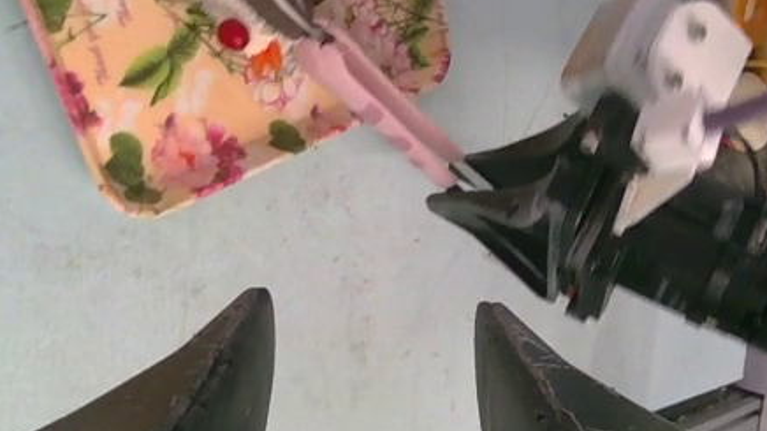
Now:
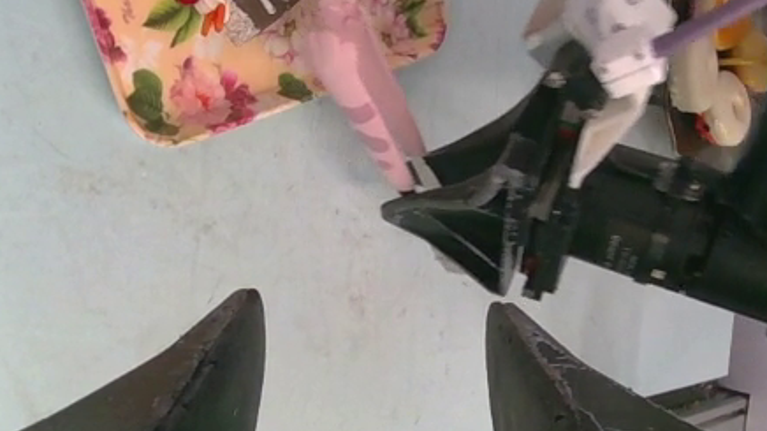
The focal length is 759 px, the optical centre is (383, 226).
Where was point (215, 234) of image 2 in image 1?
[204, 297]
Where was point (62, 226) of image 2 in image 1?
[38, 306]
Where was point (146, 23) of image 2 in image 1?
[123, 83]
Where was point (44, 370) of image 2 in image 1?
out of view
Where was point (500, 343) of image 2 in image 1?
on the gripper
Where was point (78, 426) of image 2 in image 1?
on the gripper
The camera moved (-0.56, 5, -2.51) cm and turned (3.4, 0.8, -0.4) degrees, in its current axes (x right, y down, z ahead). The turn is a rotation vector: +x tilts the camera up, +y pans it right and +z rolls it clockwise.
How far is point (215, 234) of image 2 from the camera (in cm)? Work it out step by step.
Match in image 1: (204, 297)
Lens distortion: small
Without the rotation = (204, 297) rotated by (-3.4, -0.8, 0.4) degrees = (191, 342)
Disparity in y = 342 - 234 = 108 px
Pixels from centre = 342 - 226 = 116 px
Depth = (focal length * move down - pixels from centre * move ahead) / disparity = (759 * 5 - 116 * (-2.51)) / 108 = (3795 - (-291.16)) / 108 = 4086.16 / 108 = 37.8 cm
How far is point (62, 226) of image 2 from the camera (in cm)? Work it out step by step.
Match in image 1: (38, 306)
Lens distortion: small
Without the rotation = (38, 306) rotated by (-3.4, -0.8, 0.4) degrees = (22, 350)
Disparity in y = 350 - 226 = 124 px
Pixels from centre = 350 - 226 = 124 px
Depth = (focal length * move down - pixels from centre * move ahead) / disparity = (759 * 5 - 124 * (-2.51)) / 124 = (3795 - (-311.24)) / 124 = 4106.24 / 124 = 33.1 cm
